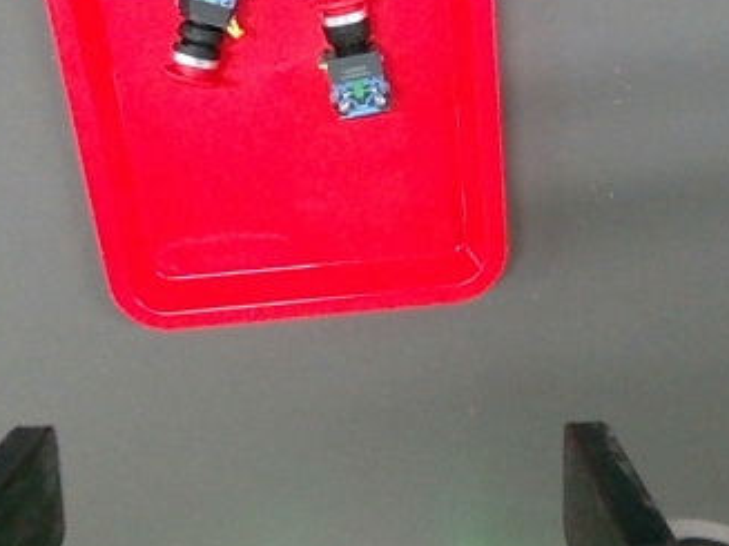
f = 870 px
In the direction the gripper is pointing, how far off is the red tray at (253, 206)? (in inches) 16.6
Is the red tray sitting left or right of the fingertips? left
